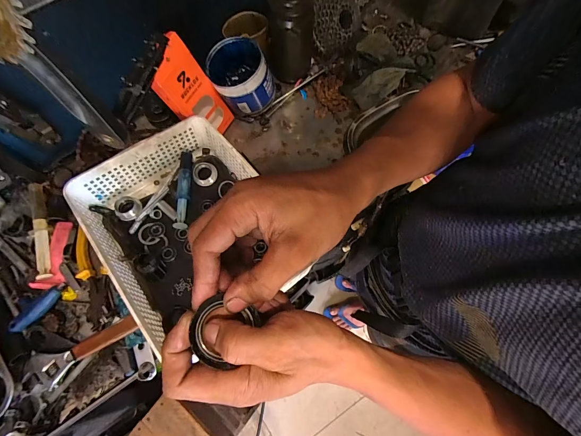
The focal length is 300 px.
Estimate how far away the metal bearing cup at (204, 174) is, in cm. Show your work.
Endpoints: (192, 174), (218, 174)
Real size ≈ 4.6 cm
Apparent size = 218 - 192 = 26 px
Depth = focal length × real size / apparent size = 300 × 4.6 / 26 = 53.1 cm
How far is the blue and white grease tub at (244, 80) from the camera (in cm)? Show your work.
Endpoints: (222, 39), (259, 112)
Real size ≈ 14.9 cm
Apparent size = √((259 - 222)² + (112 - 39)²) = 82 px
Depth = focal length × real size / apparent size = 300 × 14.9 / 82 = 54.5 cm
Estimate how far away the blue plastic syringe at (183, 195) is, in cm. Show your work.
Endpoints: (187, 151), (180, 229)
Real size ≈ 13.7 cm
Apparent size = √((187 - 180)² + (229 - 151)²) = 78 px
Depth = focal length × real size / apparent size = 300 × 13.7 / 78 = 52.7 cm
